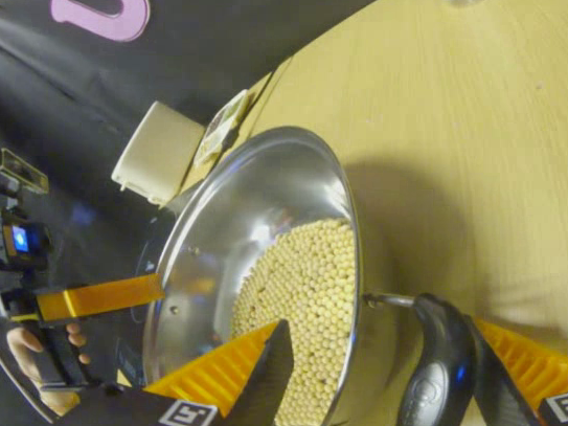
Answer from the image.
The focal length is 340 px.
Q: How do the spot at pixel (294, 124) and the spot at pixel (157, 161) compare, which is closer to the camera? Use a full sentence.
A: In the depth comparison of the spot at pixel (294, 124) and the spot at pixel (157, 161), the closer one is the spot at pixel (294, 124).
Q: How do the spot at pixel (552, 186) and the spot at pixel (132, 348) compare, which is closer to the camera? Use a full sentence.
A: In the depth comparison of the spot at pixel (552, 186) and the spot at pixel (132, 348), the closer one is the spot at pixel (552, 186).
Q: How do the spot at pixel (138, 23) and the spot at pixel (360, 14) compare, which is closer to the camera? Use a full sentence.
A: In the depth comparison of the spot at pixel (138, 23) and the spot at pixel (360, 14), the closer one is the spot at pixel (360, 14).
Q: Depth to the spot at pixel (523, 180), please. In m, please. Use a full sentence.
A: The camera is separated from the spot at pixel (523, 180) by 0.147m.
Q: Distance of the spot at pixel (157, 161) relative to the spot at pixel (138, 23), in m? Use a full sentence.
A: Measured in 3D, the distance from the spot at pixel (138, 23) to the spot at pixel (157, 161) is 0.366m.
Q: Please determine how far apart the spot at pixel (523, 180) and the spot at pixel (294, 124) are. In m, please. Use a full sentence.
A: The straight-line distance between the spot at pixel (523, 180) and the spot at pixel (294, 124) is 0.318m.
